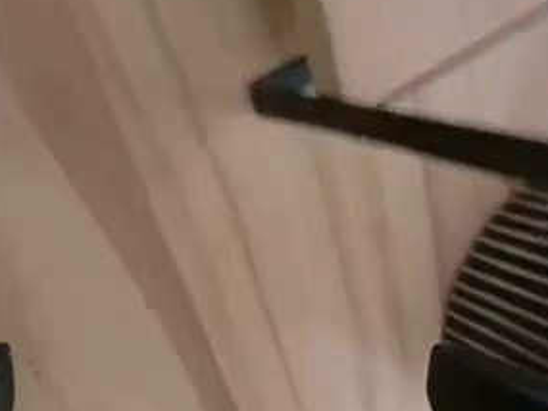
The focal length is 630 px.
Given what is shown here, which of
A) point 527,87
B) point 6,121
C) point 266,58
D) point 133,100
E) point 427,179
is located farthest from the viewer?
point 527,87

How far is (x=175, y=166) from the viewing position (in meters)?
0.20

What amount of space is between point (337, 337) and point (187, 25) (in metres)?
0.14

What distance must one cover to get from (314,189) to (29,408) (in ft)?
0.42

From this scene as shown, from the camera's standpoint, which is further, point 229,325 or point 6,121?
point 229,325

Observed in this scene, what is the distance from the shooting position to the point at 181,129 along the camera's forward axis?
0.20 meters

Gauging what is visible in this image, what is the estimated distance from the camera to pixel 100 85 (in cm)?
18.2

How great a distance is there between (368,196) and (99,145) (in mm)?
116

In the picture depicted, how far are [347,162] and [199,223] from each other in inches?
2.61

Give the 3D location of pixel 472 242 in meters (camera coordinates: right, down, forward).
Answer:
(0.089, 0.018, 0.304)

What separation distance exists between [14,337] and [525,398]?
0.491 feet

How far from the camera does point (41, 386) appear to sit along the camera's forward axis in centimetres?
19.2

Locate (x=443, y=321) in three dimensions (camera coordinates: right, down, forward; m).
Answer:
(0.078, 0.056, 0.307)

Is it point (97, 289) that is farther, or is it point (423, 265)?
point (423, 265)

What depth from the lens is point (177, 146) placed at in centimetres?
20.2

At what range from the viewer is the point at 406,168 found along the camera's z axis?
0.27m

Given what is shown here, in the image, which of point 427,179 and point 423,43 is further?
point 427,179

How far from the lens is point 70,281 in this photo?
190mm

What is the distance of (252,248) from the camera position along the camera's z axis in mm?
230

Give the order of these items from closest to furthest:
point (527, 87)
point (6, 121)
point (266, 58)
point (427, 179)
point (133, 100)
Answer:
point (6, 121) < point (133, 100) < point (266, 58) < point (427, 179) < point (527, 87)

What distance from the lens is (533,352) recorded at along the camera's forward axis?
0.900 feet

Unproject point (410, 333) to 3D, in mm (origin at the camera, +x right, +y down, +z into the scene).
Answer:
(61, 59, 296)
